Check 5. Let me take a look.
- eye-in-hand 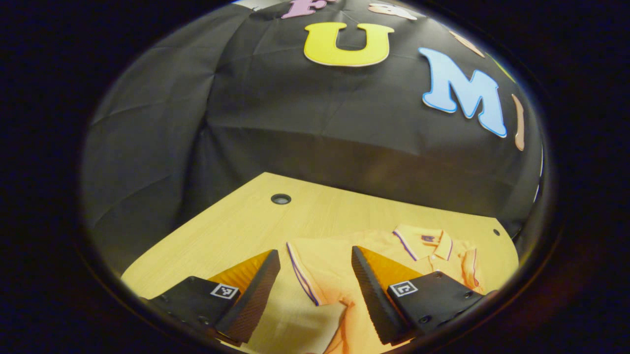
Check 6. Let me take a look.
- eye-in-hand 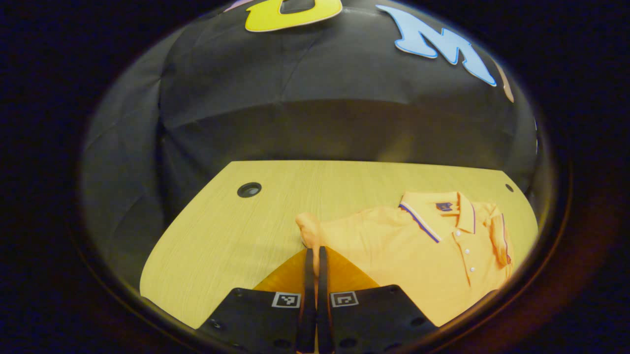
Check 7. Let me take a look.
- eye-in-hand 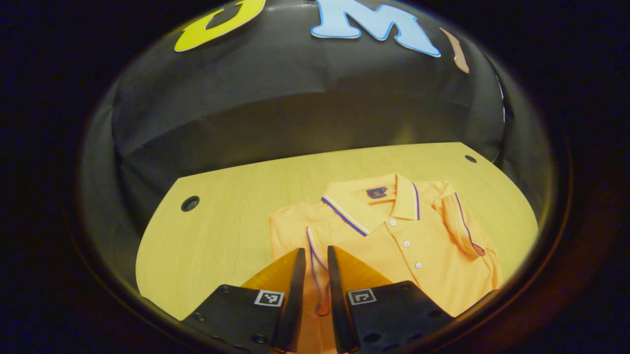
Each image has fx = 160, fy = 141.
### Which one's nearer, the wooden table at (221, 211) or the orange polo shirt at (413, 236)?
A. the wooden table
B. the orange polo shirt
B.

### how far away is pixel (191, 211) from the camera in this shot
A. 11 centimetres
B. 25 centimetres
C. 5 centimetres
B.

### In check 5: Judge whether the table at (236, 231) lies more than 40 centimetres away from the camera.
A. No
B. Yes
A.

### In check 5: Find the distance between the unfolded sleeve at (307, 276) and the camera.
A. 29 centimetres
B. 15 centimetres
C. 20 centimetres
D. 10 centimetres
C.

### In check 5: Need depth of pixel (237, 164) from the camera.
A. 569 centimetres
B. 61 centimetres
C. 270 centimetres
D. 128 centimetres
B.

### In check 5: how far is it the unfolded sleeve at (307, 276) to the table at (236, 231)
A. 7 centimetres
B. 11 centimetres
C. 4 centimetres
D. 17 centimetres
D.

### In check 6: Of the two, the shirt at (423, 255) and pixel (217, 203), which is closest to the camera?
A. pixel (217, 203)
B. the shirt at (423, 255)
B.

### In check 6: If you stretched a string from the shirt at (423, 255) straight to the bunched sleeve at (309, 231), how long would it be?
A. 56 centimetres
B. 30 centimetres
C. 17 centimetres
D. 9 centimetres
C.

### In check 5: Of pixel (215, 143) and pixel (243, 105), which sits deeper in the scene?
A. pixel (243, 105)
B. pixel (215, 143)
B.

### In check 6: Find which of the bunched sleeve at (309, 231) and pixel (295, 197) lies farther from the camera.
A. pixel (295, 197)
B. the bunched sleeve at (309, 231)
A.

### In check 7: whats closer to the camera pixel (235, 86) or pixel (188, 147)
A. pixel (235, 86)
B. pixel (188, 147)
A.

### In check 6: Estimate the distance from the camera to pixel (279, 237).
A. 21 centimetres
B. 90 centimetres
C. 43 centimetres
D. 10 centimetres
A.

